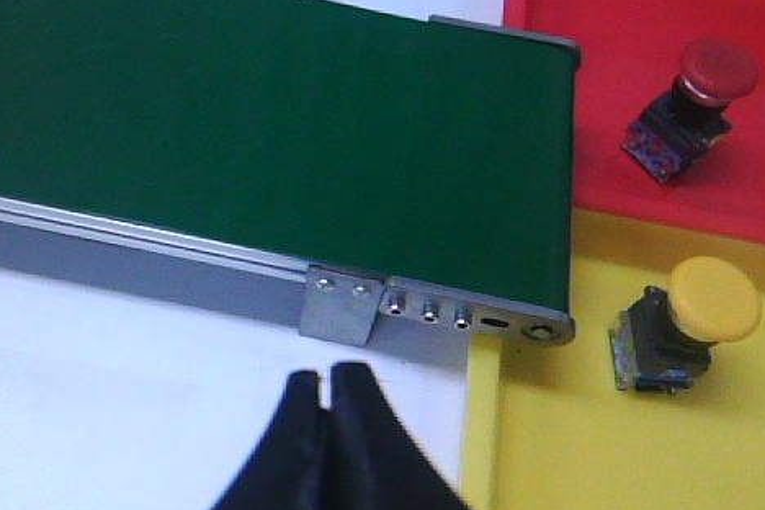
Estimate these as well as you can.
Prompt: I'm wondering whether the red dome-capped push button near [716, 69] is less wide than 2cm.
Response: No

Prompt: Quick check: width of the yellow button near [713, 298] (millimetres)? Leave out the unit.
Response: 37

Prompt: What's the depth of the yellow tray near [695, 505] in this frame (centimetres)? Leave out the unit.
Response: 36.2

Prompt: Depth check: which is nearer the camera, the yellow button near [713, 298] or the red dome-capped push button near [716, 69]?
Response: yellow button

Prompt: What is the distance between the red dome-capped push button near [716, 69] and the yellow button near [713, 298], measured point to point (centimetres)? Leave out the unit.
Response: 12.6

